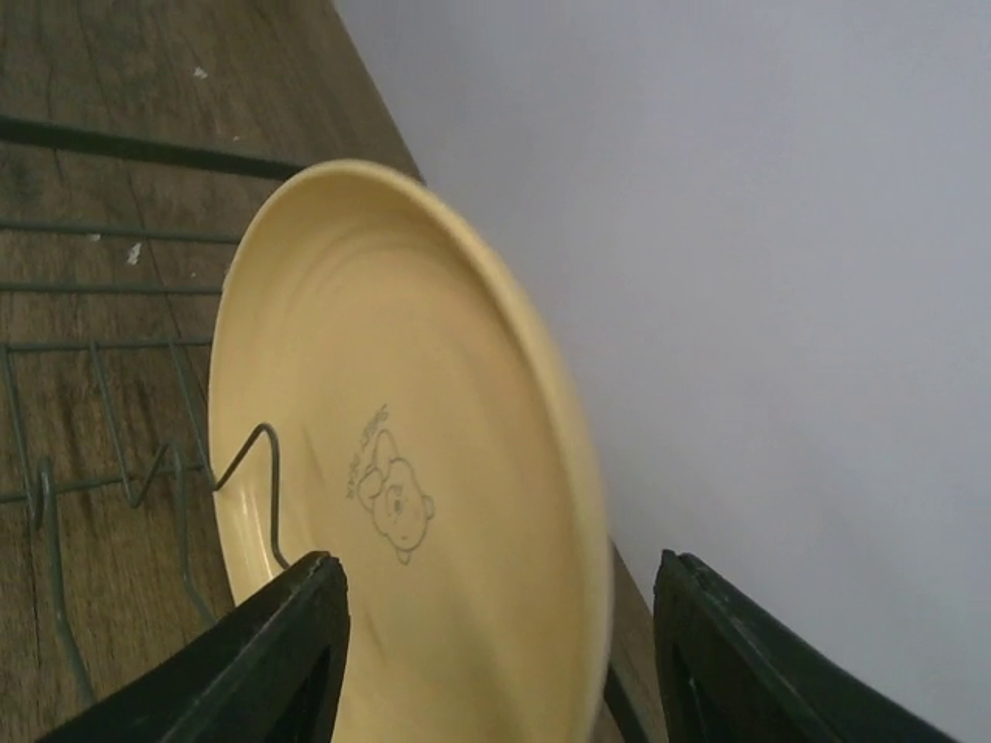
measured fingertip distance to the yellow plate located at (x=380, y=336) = 121 millimetres
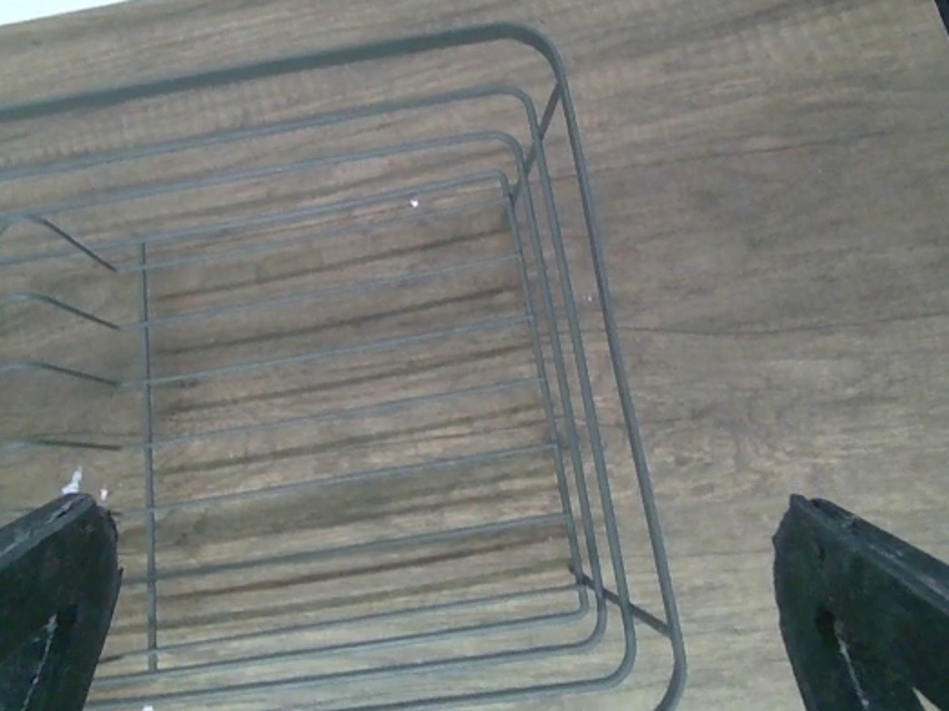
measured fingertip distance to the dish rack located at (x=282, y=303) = 289 millimetres
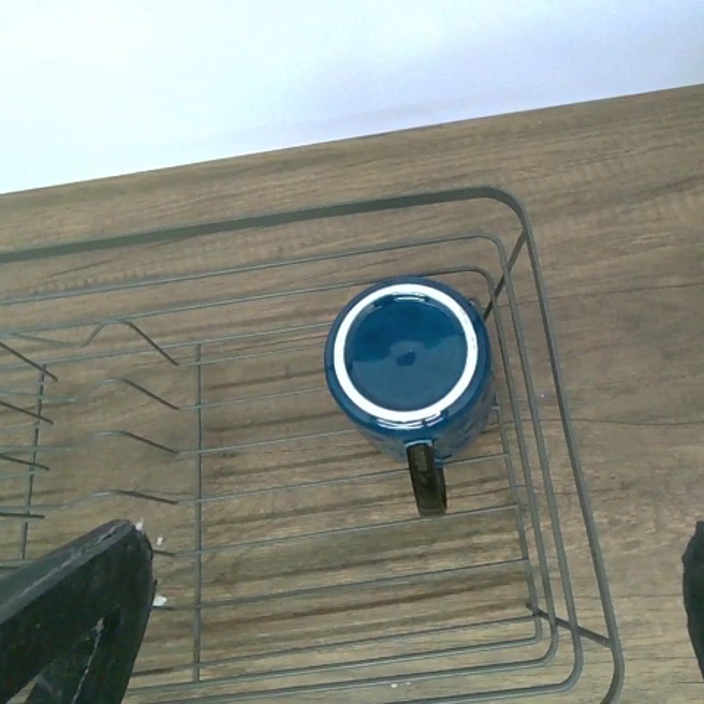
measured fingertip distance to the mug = 185 millimetres
